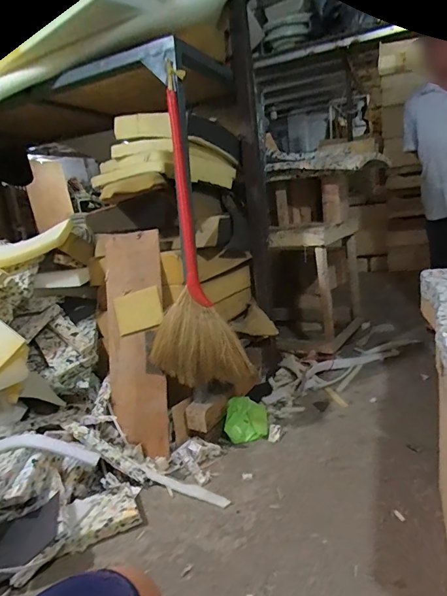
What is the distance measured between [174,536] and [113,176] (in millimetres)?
1181

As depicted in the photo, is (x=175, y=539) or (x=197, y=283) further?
(x=197, y=283)

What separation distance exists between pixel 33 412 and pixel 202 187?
1.008m

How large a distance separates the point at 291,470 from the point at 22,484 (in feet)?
2.593

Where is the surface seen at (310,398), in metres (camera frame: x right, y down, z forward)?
(0.360, 0.417, 1.654)

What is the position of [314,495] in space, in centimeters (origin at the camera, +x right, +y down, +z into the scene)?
(27.0, 58.4, 118.8)

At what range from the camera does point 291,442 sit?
1.407m

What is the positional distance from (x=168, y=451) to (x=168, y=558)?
39.1 centimetres

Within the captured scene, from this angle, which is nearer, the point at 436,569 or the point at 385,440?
the point at 436,569

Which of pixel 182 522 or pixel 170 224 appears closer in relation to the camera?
pixel 182 522

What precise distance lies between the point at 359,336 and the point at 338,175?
885 millimetres

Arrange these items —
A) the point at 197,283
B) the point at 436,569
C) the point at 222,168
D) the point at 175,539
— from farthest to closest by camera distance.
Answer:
the point at 222,168
the point at 197,283
the point at 175,539
the point at 436,569

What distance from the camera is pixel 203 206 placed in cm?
141.6

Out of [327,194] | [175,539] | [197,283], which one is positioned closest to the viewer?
[175,539]

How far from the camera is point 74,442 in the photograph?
130.9 centimetres

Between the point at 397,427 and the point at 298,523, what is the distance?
0.553m

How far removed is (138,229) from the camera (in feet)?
4.718

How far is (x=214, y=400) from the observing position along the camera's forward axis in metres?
1.428

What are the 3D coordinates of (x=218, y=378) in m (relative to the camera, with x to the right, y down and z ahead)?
(-0.017, 0.281, 1.407)

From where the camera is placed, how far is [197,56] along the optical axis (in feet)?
4.185

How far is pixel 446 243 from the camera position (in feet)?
6.718

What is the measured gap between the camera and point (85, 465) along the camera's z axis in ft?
4.117

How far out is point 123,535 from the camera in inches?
43.84
